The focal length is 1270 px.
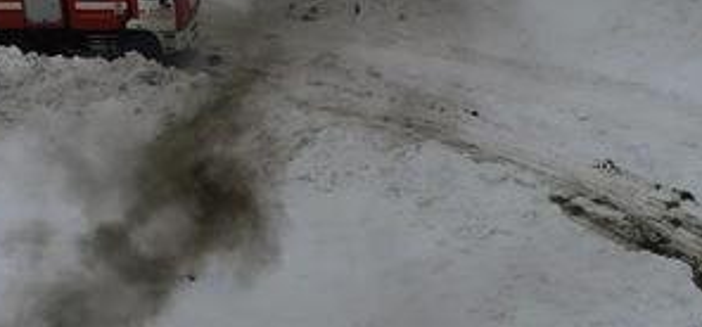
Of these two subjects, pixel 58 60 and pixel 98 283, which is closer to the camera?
pixel 98 283

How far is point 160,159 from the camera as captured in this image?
25.3m

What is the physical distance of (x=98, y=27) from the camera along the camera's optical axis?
28.8m

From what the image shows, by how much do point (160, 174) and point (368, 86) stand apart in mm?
5569

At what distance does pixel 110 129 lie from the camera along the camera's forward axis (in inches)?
1035

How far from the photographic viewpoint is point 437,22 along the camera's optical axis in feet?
100

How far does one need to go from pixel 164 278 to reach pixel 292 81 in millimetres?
7544

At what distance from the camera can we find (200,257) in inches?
888

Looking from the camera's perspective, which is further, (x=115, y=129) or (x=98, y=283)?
(x=115, y=129)

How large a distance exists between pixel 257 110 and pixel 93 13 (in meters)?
4.75

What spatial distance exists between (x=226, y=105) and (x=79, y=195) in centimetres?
435

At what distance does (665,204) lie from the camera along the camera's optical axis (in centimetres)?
2357

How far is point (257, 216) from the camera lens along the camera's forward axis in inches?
931

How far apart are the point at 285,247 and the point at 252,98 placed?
5.65 m

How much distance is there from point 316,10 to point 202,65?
3830 millimetres

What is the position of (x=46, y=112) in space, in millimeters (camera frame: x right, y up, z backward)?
(-6517, 1091, -26804)

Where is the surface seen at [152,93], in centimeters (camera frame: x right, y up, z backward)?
(-432, 153, -2744)

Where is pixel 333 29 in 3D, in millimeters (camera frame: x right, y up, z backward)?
(-439, 3249, -30777)

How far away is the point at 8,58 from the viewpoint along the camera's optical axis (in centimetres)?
2860

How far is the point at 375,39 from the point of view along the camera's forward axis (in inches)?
1190
